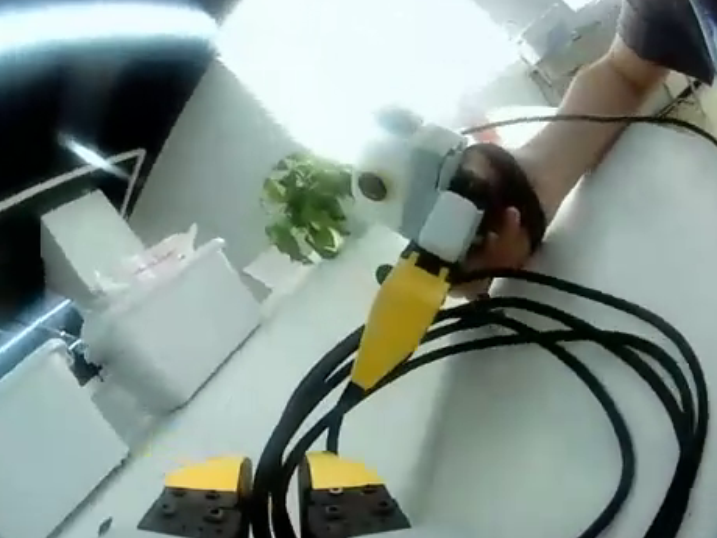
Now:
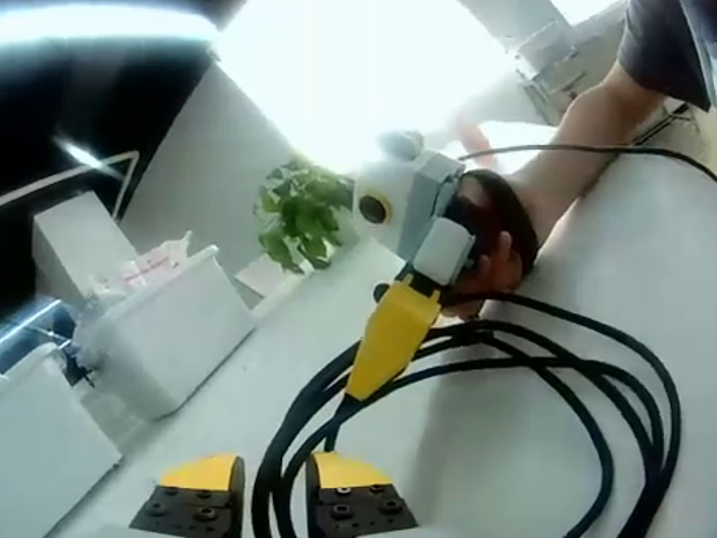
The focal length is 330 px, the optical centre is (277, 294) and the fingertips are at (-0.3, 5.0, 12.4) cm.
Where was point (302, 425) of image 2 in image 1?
[303, 417]
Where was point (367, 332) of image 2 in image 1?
[371, 316]
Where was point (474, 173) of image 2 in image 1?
[478, 147]
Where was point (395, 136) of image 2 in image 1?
[393, 111]
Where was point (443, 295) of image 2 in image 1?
[451, 273]
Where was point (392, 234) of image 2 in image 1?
[394, 211]
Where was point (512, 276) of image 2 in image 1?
[520, 252]
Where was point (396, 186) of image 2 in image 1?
[396, 161]
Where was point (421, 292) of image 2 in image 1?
[428, 270]
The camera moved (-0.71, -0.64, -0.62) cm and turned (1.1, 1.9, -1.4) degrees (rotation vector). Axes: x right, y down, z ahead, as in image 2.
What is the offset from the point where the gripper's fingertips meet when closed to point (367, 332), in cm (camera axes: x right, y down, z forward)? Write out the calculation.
In image 1: (371, 316)
Lens distortion: small
With the camera's turn undone = (371, 316) rotated by (-1.1, -1.9, 1.4) degrees = (359, 324)
Shift in x = 359 − 367 = -8 px, too small to triangulate
Depth by eye ≈ 13.8 cm
Right of the camera = (x − centre x) × depth / focal length = (367 − 277) × 13.8 / 330 = 3.8 cm
Down from the camera = (y − centre y) × depth / focal length = (332 − 294) × 13.8 / 330 = 1.6 cm
From the fingertips = (right, down, depth) − fingertips = (3.8, 1.6, 13.8) − (-0.3, 5.0, 12.4) = (4.1, -3.4, 1.4) cm
Between the fingers? no
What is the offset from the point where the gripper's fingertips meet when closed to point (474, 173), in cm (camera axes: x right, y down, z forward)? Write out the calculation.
In image 1: (478, 147)
Lens distortion: too large to triangulate
Depth by eye ≈ 18.6 cm
Right of the camera ≈ 13.6 cm
Down from the camera ≈ -8.3 cm
From the fingertips = (right, down, depth) − fingertips = (13.6, -8.3, 18.6) − (-0.3, 5.0, 12.4) = (13.9, -13.3, 6.2) cm
Between the fingers? no
